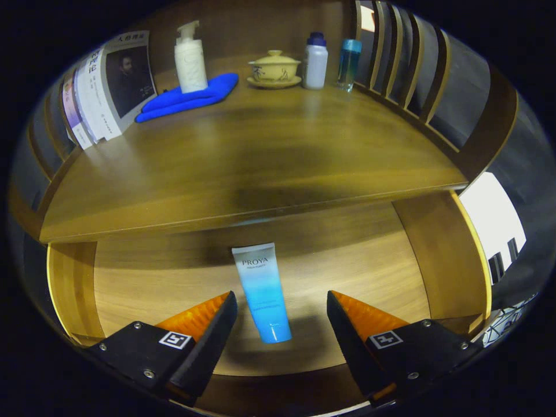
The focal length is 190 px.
**Question:** If you stretched a string from the open drawer at 154,278 straight to the surface at 184,287, how long would it be (centimetres)? Leave out the unit.
**Answer:** 4.5

**Question:** Say the depth of the open drawer at 154,278. I need it in centimetres. Leave out the unit.
**Answer:** 18.1

**Question:** If I drew a straight line from the surface at 171,134 to the surface at 339,320, how long would it be (centimetres)? Leave out the unit.
**Answer:** 24.6

**Question:** depth check: the surface at 281,92 vs the surface at 203,197, which is farther
**Answer:** surface at 281,92

